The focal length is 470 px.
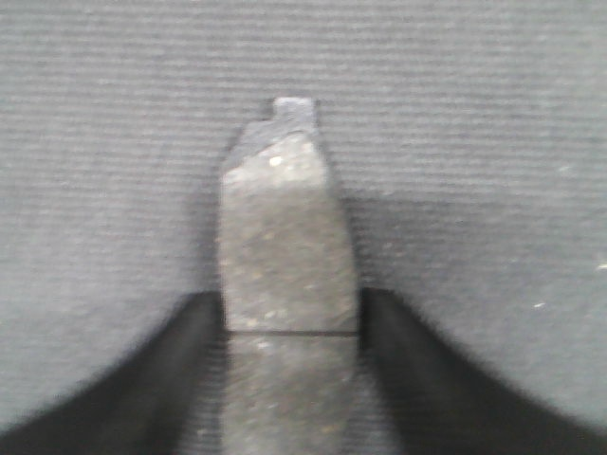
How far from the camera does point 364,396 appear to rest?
13.4 centimetres

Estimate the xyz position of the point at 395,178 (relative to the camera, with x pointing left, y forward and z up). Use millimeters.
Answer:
(-28, 126, 8)

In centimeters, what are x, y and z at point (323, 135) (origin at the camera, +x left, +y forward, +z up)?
(-0.8, 12.5, 1.9)

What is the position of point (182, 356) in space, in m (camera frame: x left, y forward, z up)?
(0.024, 0.102, -0.033)

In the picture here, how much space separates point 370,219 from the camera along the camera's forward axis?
0.129 m

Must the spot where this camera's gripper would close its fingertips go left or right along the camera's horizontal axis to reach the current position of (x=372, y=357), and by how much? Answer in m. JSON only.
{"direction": "right", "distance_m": 0.021}

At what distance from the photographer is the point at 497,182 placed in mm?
125

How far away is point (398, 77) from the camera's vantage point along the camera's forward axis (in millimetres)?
122

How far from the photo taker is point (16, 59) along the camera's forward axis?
0.416 feet

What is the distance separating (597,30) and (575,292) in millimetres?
68

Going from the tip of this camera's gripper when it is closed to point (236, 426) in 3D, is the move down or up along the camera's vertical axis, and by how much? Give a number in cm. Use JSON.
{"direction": "down", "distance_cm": 2.6}

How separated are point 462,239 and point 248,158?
6.2cm

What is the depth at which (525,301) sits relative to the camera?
0.130 meters

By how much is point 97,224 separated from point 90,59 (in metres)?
0.045

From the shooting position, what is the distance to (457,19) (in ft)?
0.388

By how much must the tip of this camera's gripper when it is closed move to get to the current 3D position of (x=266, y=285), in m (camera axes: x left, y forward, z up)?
(0.007, -0.005, 0.011)

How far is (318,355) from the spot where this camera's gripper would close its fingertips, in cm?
1.0

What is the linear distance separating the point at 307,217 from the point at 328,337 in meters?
0.031

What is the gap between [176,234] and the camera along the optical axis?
5.21 inches

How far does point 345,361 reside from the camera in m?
0.118

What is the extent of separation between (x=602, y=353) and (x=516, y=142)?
6.5cm

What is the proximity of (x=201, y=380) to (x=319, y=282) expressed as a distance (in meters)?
0.044
